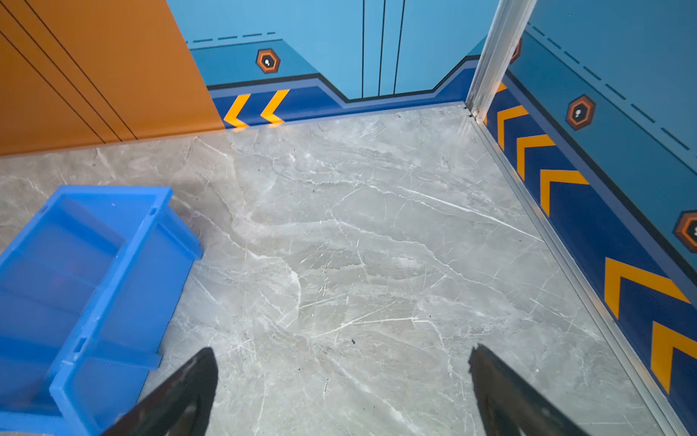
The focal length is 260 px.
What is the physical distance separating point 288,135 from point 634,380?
606mm

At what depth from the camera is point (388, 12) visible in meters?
0.455

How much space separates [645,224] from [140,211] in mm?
646

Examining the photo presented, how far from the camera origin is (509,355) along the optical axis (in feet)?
1.009

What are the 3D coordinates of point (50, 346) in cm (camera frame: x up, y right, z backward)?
(-14.7, -36.6, -31.0)

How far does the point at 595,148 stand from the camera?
1.195 ft

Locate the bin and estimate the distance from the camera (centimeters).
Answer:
(145,277), 29.3 centimeters

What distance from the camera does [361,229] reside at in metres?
0.406

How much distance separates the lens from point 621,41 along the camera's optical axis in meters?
0.320

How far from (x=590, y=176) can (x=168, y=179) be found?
703mm

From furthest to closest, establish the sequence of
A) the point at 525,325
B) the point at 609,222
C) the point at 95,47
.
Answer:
the point at 95,47, the point at 609,222, the point at 525,325

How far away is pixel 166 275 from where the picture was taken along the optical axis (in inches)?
12.95

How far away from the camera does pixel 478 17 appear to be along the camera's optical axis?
481mm

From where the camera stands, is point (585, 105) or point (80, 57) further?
point (80, 57)

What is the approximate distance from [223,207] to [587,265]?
0.593 metres

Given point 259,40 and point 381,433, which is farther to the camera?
point 259,40

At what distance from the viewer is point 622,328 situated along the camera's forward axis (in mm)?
362

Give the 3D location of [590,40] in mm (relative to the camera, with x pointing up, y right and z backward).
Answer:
(231, 336, -355)
